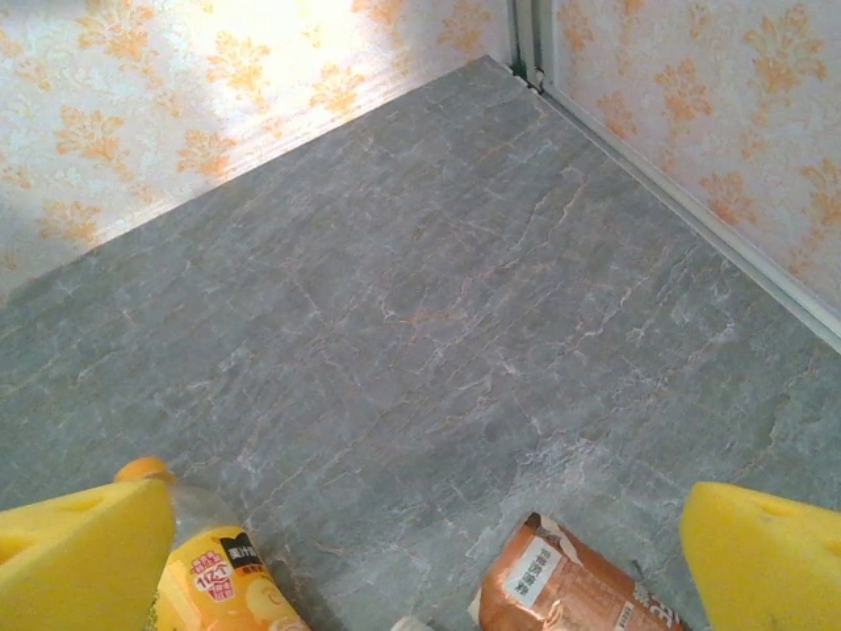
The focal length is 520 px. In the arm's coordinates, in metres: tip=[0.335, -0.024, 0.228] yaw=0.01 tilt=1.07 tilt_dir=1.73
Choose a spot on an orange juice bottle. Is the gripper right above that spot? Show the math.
Orange juice bottle: at (217, 585)
Going straight down, the gripper lands at: (518, 591)
Gap right in the image: about -0.146 m
Gap up in the image: about 0.005 m
Image right, in the arm's axes = (cos(yaw), sin(yaw)) = (cos(0.01), sin(0.01)) = (1.000, 0.010)
Image up, in the arm's axes = (-sin(yaw), cos(yaw)) = (-0.010, 1.000)
Move = gap right * image right + gap up * image up = -0.146 * (1.000, 0.010) + 0.005 * (-0.010, 1.000) = (-0.146, 0.004) m
New position = tip + move = (0.335, -0.024) + (-0.146, 0.004) = (0.189, -0.020) m
Distance to move = sqrt((-0.146)^2 + 0.004^2) = 0.146 m
Lined up (within 0.02 m)? 0.146 >= 0.02, so no
